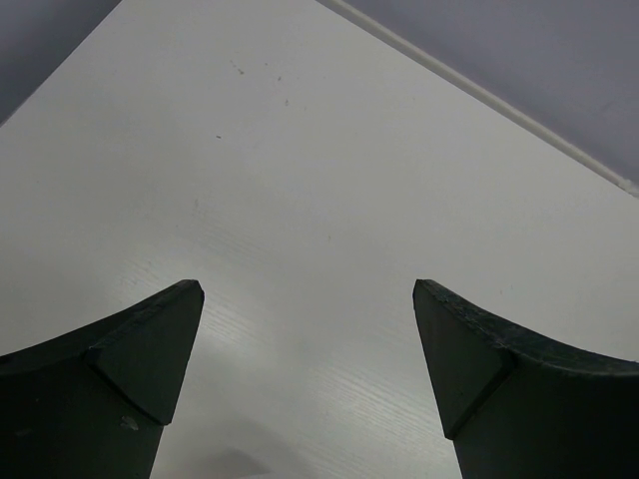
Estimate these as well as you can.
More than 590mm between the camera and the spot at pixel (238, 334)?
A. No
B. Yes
A
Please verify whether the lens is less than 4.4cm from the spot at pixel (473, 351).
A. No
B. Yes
A
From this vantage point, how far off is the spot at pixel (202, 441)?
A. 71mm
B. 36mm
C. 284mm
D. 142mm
C
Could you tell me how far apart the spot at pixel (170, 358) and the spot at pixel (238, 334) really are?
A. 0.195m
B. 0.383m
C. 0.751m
A
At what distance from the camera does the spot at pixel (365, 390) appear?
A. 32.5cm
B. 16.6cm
A
